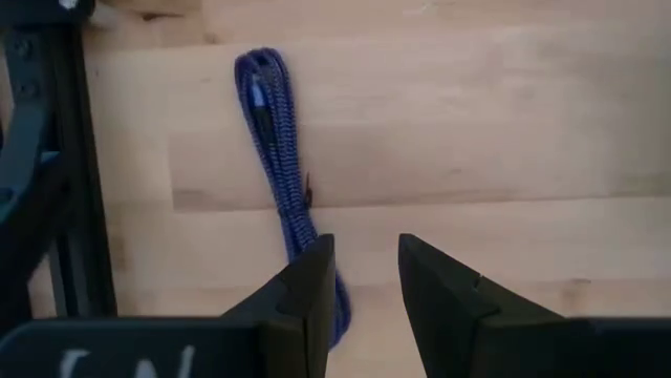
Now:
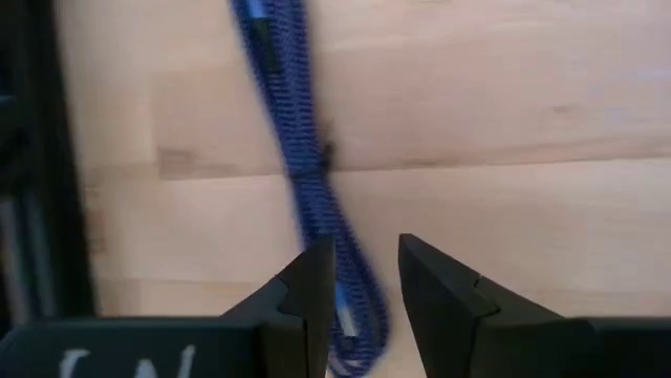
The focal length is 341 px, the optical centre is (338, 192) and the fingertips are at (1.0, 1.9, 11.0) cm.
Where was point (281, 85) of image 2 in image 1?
[276, 150]
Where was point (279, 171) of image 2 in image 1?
[270, 207]
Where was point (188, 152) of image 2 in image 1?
[198, 191]
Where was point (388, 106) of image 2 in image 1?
[349, 164]
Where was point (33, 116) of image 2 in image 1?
[74, 165]
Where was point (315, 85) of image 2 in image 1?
[298, 148]
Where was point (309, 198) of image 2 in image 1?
[295, 225]
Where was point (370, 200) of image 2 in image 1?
[337, 227]
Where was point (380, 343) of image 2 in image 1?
[343, 324]
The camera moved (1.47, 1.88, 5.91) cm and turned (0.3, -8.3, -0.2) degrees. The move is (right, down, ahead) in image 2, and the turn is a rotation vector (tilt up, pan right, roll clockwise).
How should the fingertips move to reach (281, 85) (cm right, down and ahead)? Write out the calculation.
In image 1: (276, 150)
Lens distortion: small
With the camera's turn undone = (276, 150) rotated by (-0.3, 8.3, 0.2) degrees = (326, 152)
Disparity in y = 152 - 85 = 67 px
Pixels from centre = 152 - 192 = -40 px
Depth = (focal length · move down - pixels from centre · move ahead) / disparity = (341 · 1.88 - (-40) · 5.91) / 67 = (641.08 - (-236.4)) / 67 = 877.48 / 67 = 13.1 cm
Right of the camera = (x - centre x) · depth / focal length = (281 - 338) · 13.1 / 341 = -2.2 cm
Down from the camera = (y - centre y) · depth / focal length = (85 - 192) · 13.1 / 341 = -4.1 cm
Offset = (right, down, depth) - fingertips = (-2.2, -4.1, 13.1) - (1.0, 1.9, 11.0) = (-3.2, -6.0, 2.1) cm
Would the fingertips close on that exact spot? no
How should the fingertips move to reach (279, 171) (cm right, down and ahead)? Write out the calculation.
In image 1: (270, 207)
Lens distortion: small
With the camera's turn undone = (270, 207) rotated by (-0.3, 8.3, 0.2) degrees = (320, 208)
Disparity in x = 320 - 279 = 41 px
Pixels from centre = 320 - 338 = -18 px
Depth = (focal length · move right - pixels from centre · move ahead) / disparity = (341 · 1.47 - (-18) · 5.91) / 41 = (501.27 - (-106.38)) / 41 = 607.65 / 41 = 14.8 cm
Right of the camera = (x - centre x) · depth / focal length = (279 - 338) · 14.8 / 341 = -2.6 cm
Down from the camera = (y - centre y) · depth / focal length = (171 - 192) · 14.8 / 341 = -0.9 cm
Offset = (right, down, depth) - fingertips = (-2.6, -0.9, 14.8) - (1.0, 1.9, 11.0) = (-3.6, -2.8, 3.8) cm
Would the fingertips close on that exact spot? no
